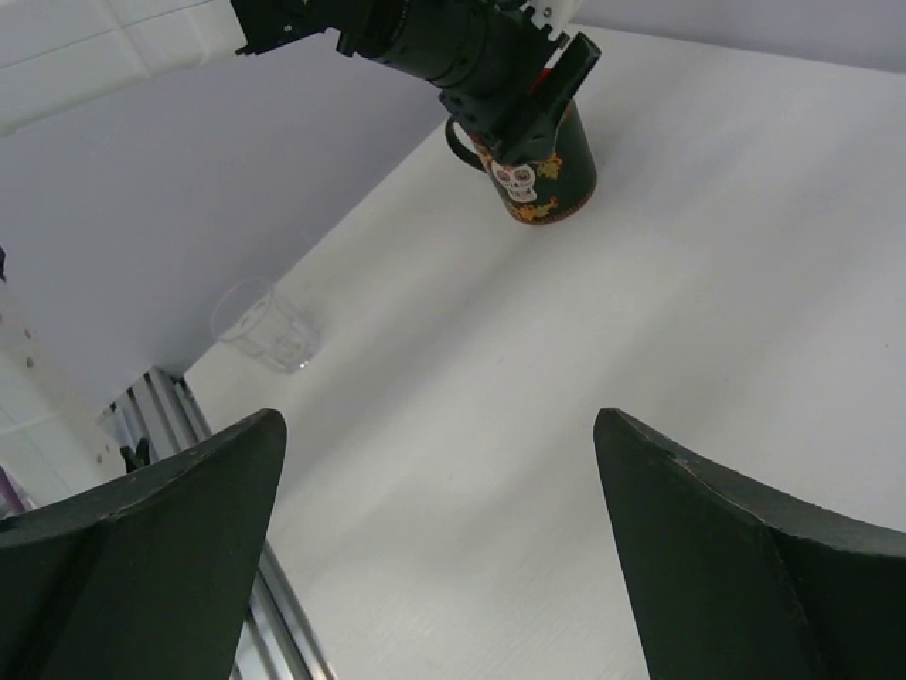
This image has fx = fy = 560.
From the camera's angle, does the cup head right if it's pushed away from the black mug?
no
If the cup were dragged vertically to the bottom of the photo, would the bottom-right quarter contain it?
no
